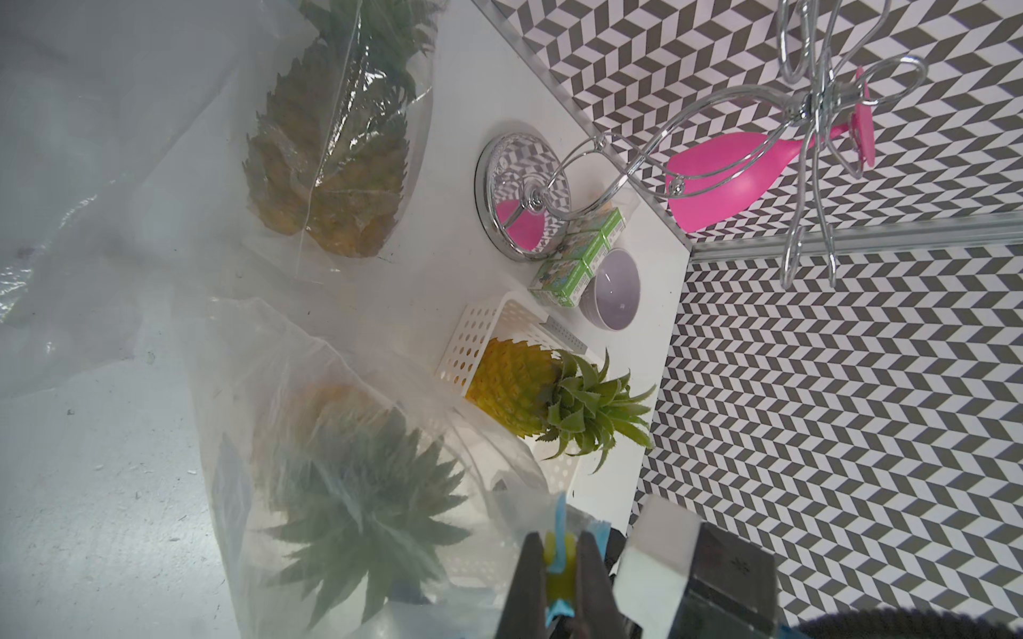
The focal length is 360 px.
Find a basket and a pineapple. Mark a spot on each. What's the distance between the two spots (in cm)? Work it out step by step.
Basket: pixel (513, 316), depth ≈ 41.3 cm
Pineapple: pixel (552, 398), depth ≈ 33.6 cm
Difference across the image ≈ 8.6 cm
Depth difference = 41.3 − 33.6 = 7.7 cm
Straight-line distance = √(difference across the image² + depth difference²) = √(8.6² + 7.7²) = 11.5 cm
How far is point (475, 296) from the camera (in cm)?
44.5
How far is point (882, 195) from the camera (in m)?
0.524
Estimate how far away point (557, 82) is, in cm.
49.3
